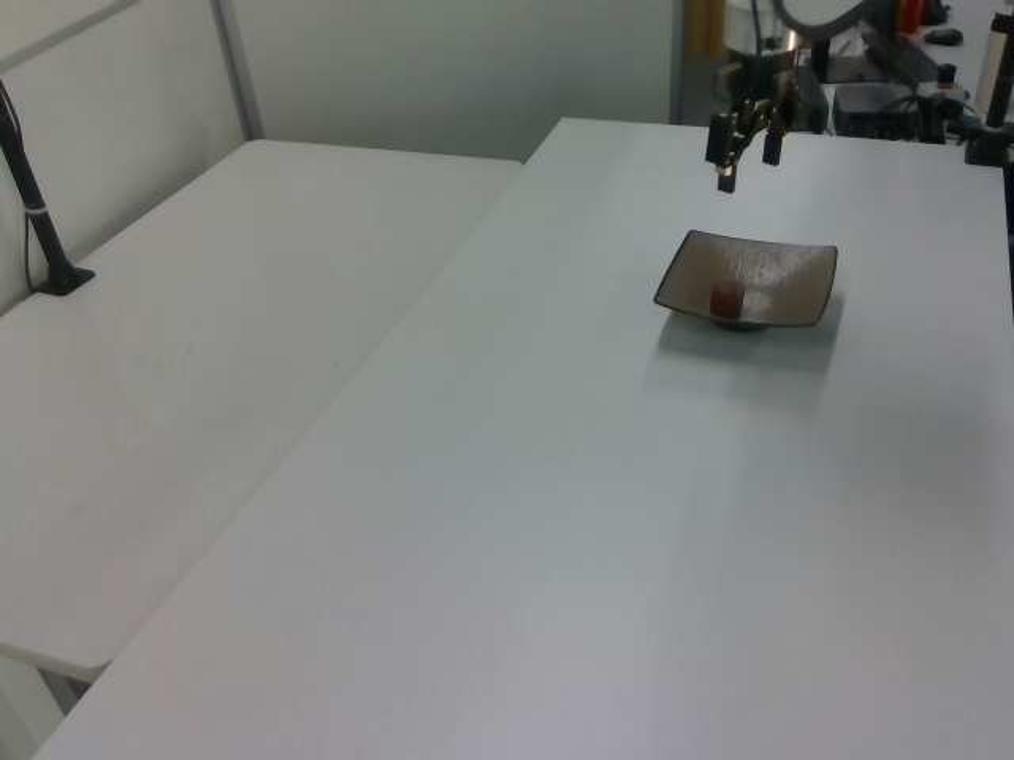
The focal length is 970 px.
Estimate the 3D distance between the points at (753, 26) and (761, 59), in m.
0.06
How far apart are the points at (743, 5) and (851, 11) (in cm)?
15.9
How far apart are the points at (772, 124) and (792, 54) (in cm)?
10.4
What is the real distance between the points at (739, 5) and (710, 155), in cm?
17.0
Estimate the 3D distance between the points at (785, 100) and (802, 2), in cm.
26.6
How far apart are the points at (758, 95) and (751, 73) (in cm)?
2.7
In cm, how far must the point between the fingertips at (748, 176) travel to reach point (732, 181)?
5.2
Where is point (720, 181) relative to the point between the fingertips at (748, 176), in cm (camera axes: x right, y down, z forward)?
-4.3, 1.3, -3.5
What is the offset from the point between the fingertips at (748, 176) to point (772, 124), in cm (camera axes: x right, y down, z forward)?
2.3, -5.9, -2.6
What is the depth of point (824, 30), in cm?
93.9
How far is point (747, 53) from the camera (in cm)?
108.6
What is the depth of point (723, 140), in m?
1.12
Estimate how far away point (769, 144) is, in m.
1.22
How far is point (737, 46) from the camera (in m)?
1.08
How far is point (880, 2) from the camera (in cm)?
90.3
